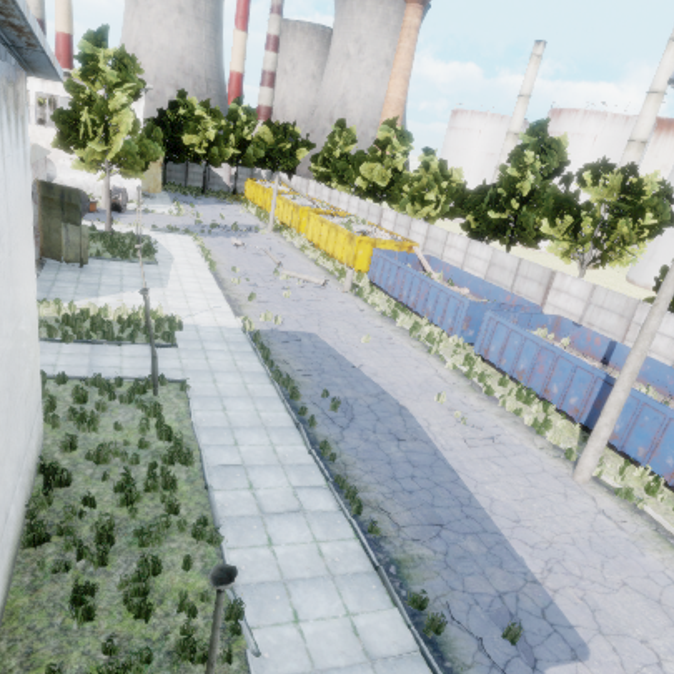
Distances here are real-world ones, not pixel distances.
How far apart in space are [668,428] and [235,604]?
14.5 metres

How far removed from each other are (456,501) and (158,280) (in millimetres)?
20538

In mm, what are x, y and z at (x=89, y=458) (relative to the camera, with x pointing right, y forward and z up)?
(-5969, 12194, -2938)

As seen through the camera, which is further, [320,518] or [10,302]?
[320,518]

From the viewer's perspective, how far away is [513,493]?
1465 centimetres

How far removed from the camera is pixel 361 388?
772 inches

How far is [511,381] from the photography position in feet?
76.9

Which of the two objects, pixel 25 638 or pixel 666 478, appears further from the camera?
pixel 666 478

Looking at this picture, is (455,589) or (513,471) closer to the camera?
(455,589)

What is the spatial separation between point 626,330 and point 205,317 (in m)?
20.0

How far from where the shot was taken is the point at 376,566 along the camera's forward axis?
10.6 m

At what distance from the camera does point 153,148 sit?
34.6 meters

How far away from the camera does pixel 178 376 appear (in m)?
17.6

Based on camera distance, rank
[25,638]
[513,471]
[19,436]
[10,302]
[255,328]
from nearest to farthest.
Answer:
[25,638]
[10,302]
[19,436]
[513,471]
[255,328]

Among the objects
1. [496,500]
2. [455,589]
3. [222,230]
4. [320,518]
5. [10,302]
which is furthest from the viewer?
[222,230]

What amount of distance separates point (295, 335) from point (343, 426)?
26.8ft

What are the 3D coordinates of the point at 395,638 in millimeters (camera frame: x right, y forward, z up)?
(1035, 9012, -5384)

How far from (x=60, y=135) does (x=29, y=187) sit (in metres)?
24.8

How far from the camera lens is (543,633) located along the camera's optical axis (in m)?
9.93

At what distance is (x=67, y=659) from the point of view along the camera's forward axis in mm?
7383

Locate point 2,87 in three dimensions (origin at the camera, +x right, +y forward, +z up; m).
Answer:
(-4.99, 8.10, 3.67)

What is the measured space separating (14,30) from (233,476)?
945 cm

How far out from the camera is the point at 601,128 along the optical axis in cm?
7035
